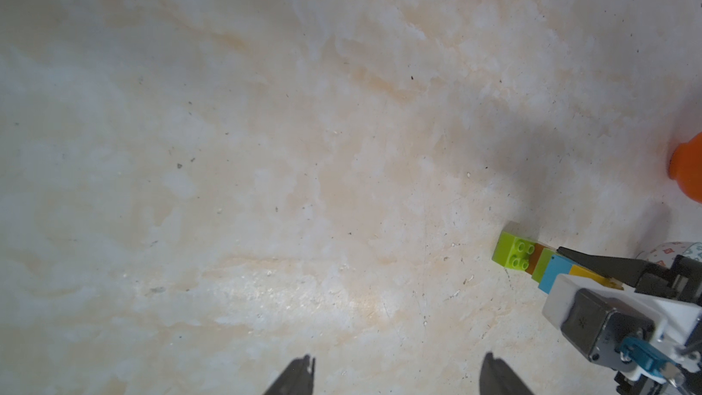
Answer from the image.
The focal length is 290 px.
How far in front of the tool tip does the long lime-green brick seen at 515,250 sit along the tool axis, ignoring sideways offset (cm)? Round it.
18
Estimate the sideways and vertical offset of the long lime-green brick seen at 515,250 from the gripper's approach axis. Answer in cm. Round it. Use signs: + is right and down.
13, 9
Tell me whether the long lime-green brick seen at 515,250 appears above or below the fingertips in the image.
above
